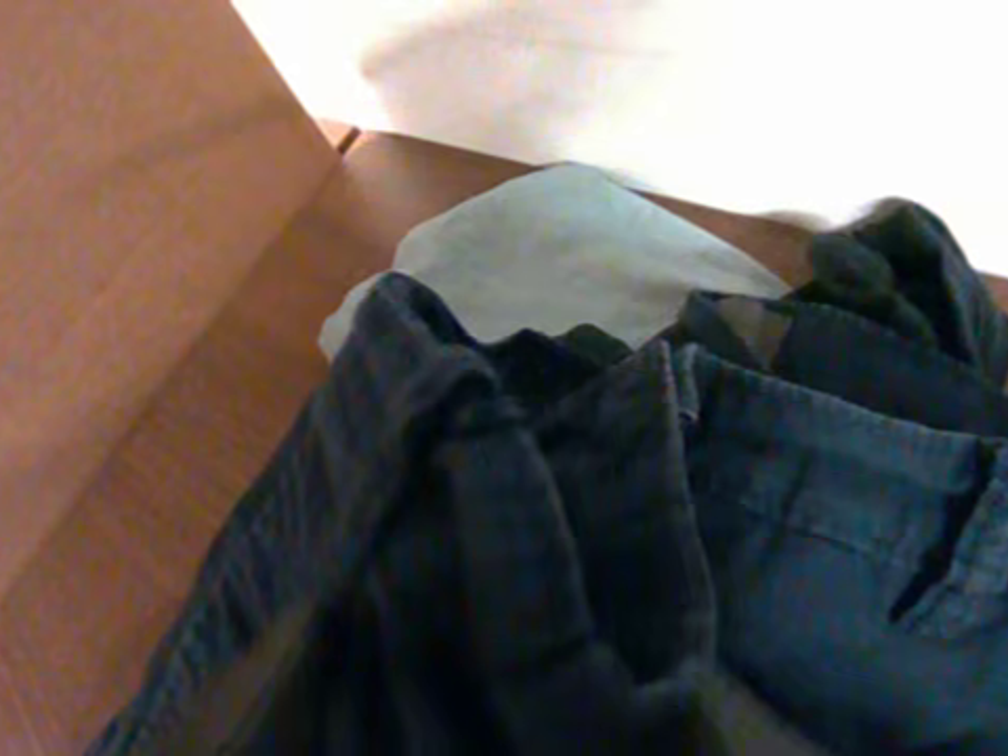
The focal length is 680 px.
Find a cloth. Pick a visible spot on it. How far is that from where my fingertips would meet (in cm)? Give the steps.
Where the fingertips would meet: at (472, 620), depth ≈ 9.5 cm
Cloth: at (557, 253), depth ≈ 31.9 cm
Forward = object depth - fingertip depth = 31.9 - 9.5 = 22.4 cm
Right of the fingertips ≈ 3.8 cm
Down from the fingertips ≈ -9.3 cm
Straight-line distance = √(forward² + right² + down²) = √(22.4² + 3.8² + (-9.3)²) = 24.5 cm
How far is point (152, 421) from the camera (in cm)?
38.4
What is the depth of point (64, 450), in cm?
36.0
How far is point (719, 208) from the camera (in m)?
0.322
